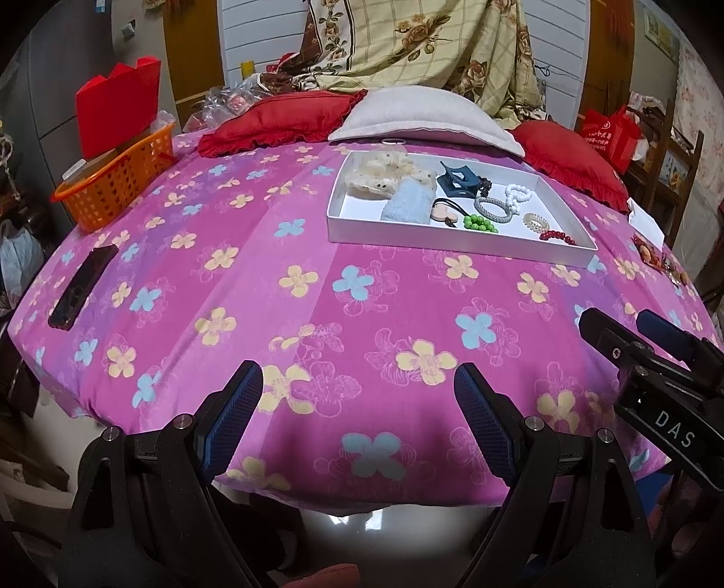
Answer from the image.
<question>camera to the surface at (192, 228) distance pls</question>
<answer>33.0cm</answer>
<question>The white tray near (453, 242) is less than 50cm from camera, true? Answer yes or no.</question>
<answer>Yes</answer>
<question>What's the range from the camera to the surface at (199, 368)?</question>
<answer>19.5cm</answer>
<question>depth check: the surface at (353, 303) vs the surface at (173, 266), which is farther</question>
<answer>The surface at (173, 266)</answer>
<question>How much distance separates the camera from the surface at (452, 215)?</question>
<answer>32.1cm</answer>
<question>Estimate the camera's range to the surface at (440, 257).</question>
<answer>28.0cm</answer>
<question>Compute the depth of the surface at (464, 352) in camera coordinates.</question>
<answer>20.7cm</answer>
